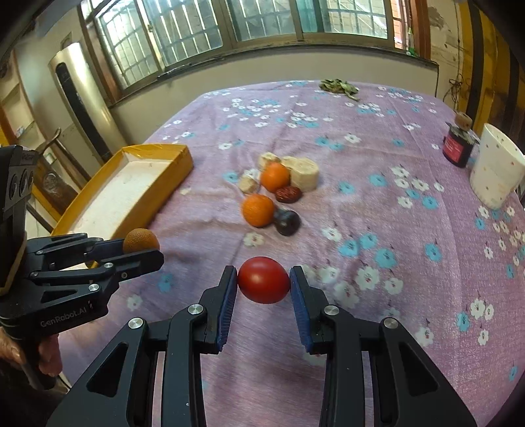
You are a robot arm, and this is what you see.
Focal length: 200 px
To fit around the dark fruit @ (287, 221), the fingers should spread 1.1 inches.
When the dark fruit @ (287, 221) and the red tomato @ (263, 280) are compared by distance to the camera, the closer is the red tomato.
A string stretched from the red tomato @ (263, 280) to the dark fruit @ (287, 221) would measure 3.8 inches.
